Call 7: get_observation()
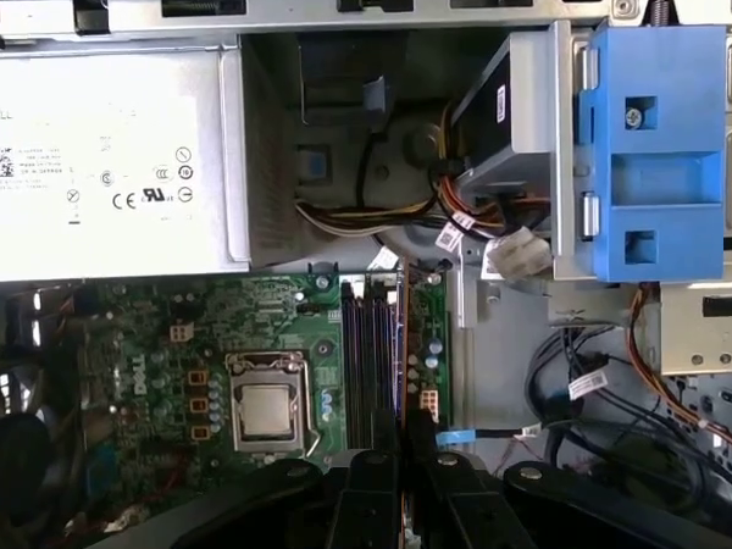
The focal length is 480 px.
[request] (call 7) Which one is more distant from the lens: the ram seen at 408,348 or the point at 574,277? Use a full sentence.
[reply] As for the ram seen at 408,348 and the point at 574,277, the farther away is the ram seen at 408,348.
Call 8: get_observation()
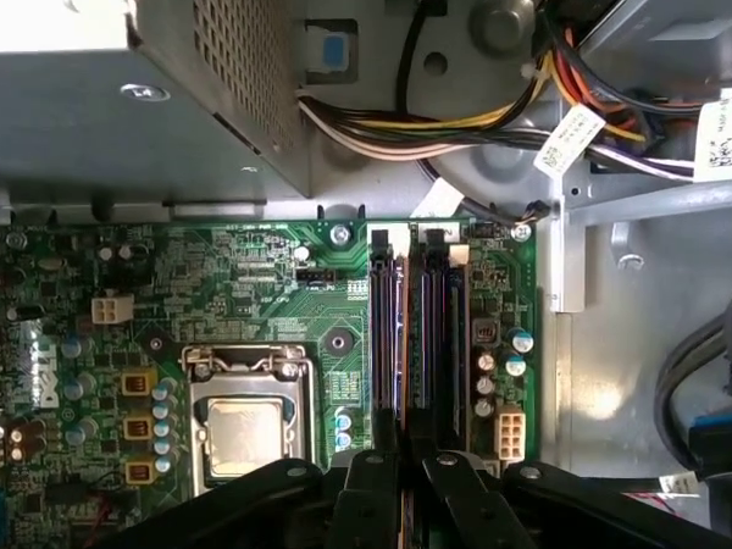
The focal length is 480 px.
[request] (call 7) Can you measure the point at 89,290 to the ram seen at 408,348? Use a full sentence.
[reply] The segment joining the point at 89,290 and the ram seen at 408,348 has a length of 8.1 inches.
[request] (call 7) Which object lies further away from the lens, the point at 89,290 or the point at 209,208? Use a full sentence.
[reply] Of the point at 89,290 and the point at 209,208, the camera is farther from the point at 89,290.
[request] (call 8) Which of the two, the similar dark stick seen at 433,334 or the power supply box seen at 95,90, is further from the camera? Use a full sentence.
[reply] Between the similar dark stick seen at 433,334 and the power supply box seen at 95,90, the more distant from the lens is the similar dark stick.
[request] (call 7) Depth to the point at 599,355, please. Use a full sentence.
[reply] The distance from the camera to the point at 599,355 is 13.1 inches.
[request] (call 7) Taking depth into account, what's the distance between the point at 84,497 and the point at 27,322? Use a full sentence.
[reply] From the point at 84,497 to the point at 27,322 it is 4.1 inches.
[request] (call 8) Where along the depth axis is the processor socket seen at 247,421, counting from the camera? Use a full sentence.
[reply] The processor socket seen at 247,421 is at a depth of 7.6 inches.
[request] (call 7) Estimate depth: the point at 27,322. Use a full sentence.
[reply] Seen from the camera, the point at 27,322 lies at a depth of 10.3 inches.
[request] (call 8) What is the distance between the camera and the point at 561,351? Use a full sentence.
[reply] From the lens, the point at 561,351 is about 8.3 inches away.
